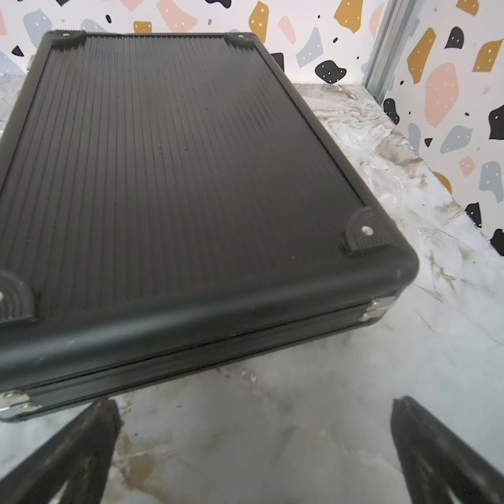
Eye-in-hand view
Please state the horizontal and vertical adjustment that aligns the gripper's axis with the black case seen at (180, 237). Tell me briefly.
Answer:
I'd say 1.4 inches to the left and 1.4 inches up.
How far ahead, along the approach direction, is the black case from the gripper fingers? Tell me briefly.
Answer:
2.0 inches from the fingertips.
